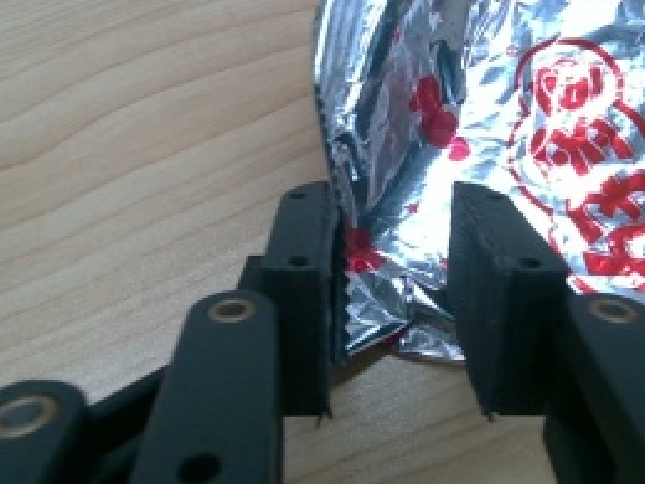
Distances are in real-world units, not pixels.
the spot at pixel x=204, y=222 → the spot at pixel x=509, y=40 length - 8 cm.
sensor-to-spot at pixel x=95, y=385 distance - 10 cm.
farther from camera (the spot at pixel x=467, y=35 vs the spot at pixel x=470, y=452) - The spot at pixel x=467, y=35.
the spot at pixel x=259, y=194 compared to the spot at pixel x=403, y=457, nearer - The spot at pixel x=403, y=457.
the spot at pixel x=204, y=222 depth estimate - 12 cm.
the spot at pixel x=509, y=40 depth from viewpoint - 12 cm.
